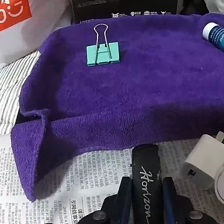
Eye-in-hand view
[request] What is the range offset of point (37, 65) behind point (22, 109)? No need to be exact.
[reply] approximately 54 mm
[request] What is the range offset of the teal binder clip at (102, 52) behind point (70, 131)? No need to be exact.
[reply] approximately 94 mm
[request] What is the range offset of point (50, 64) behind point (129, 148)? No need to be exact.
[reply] approximately 67 mm
